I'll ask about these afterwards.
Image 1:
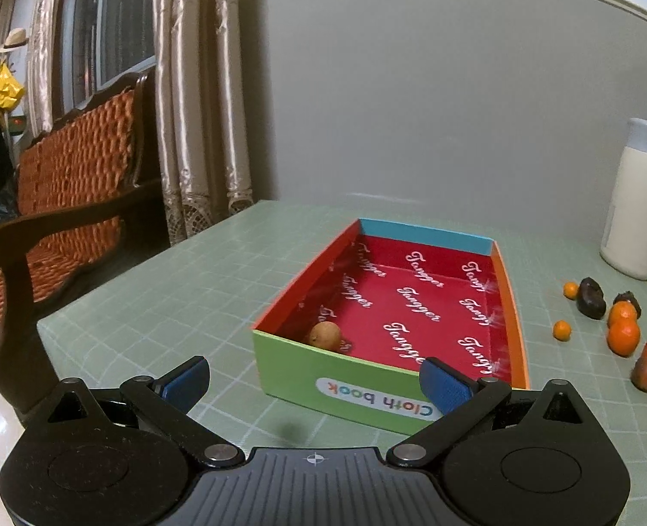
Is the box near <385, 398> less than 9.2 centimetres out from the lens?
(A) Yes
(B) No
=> B
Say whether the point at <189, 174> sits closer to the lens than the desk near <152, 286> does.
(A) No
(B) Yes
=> A
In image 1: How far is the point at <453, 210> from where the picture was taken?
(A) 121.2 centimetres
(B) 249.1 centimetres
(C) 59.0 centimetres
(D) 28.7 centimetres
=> C
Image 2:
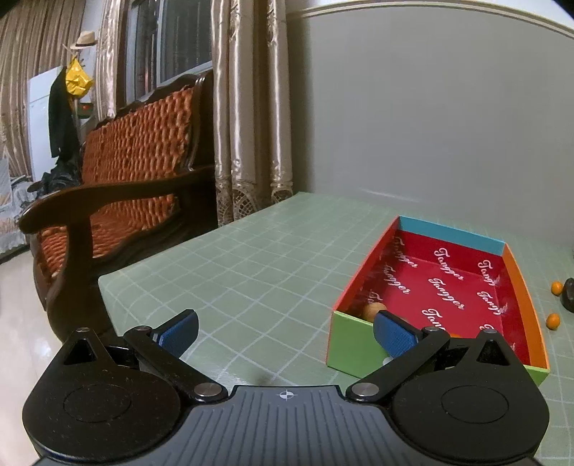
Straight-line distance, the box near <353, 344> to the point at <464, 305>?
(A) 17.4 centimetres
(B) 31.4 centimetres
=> A
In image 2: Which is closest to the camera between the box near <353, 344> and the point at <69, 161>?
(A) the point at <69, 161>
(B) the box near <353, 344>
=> B
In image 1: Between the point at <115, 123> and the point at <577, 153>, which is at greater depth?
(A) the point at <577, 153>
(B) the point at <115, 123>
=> B
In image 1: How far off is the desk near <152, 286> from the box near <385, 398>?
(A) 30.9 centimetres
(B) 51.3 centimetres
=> A
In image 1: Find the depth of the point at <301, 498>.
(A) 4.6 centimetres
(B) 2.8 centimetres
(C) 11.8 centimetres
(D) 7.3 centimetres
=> A
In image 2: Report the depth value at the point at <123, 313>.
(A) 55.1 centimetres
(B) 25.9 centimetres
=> B
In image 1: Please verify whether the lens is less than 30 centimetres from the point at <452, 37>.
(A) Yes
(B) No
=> B
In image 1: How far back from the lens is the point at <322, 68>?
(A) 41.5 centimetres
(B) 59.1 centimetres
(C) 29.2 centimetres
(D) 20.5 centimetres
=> B
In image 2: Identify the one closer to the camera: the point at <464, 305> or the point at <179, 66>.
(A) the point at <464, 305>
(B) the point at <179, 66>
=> A
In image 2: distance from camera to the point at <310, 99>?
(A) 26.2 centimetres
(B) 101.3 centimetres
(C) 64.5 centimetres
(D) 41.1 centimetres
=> C
